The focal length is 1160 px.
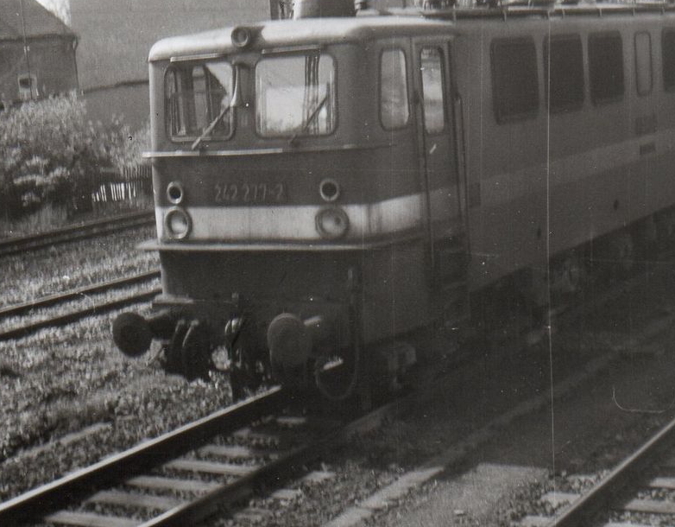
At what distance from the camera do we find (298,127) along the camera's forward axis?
810cm

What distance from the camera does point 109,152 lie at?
83.8 feet

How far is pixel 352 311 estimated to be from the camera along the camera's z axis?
7.96 m

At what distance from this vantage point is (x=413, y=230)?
8204mm

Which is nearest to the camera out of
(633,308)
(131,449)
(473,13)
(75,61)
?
(131,449)

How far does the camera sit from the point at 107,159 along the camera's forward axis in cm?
2508

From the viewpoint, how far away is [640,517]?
254 inches

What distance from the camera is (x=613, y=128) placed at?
11188 millimetres

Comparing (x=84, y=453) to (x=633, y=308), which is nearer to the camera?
(x=84, y=453)

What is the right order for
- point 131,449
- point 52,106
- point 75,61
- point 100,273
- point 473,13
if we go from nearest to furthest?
point 131,449
point 473,13
point 100,273
point 52,106
point 75,61

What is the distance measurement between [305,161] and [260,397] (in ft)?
6.04

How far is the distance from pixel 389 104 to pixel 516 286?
2.80 m

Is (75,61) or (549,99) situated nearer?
(549,99)

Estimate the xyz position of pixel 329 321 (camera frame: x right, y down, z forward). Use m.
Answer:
(-0.06, 0.40, 7.98)

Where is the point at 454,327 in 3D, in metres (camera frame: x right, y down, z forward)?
(0.90, 0.49, 8.90)

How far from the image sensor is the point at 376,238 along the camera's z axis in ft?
25.9

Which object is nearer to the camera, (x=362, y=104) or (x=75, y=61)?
(x=362, y=104)

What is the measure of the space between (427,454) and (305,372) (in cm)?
111

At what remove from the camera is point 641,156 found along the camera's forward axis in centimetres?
1193

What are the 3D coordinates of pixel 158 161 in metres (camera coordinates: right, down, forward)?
(-1.36, -0.77, 8.76)

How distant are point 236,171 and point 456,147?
164 centimetres

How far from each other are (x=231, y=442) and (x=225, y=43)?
2.84m

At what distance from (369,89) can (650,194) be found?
5528 mm
